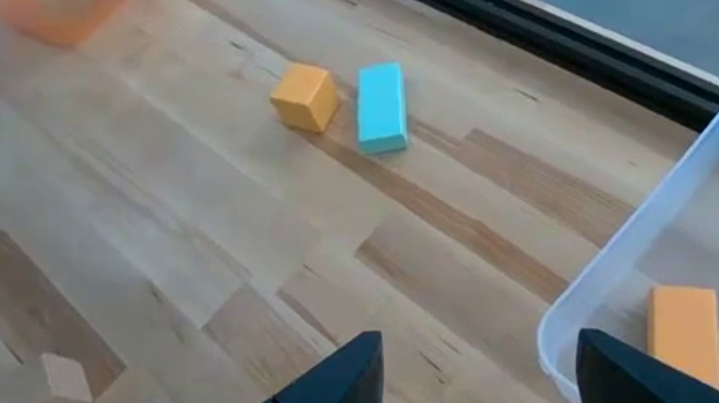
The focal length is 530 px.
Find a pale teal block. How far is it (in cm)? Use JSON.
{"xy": [381, 78], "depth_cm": 35.4}
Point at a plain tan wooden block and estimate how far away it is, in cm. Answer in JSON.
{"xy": [38, 397], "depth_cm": 28.4}
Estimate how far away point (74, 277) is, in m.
0.346
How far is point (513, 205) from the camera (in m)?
0.318
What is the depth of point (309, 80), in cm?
34.3
